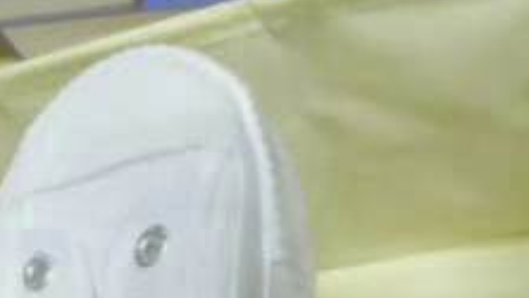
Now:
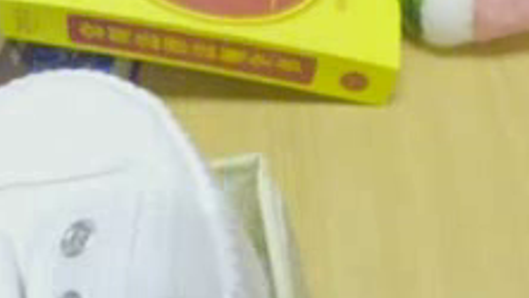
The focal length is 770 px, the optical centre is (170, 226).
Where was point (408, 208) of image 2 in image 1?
out of view
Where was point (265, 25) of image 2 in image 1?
out of view
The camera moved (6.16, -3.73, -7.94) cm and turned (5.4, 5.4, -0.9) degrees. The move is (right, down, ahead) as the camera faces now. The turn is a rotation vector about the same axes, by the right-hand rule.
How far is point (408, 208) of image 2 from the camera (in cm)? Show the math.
Same point in image 1: out of view, so can't triangulate
Depth by eye: about 44.3 cm
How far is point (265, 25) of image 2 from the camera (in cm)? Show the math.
Same point in image 1: out of view, so can't triangulate
Depth by eye: about 47.5 cm
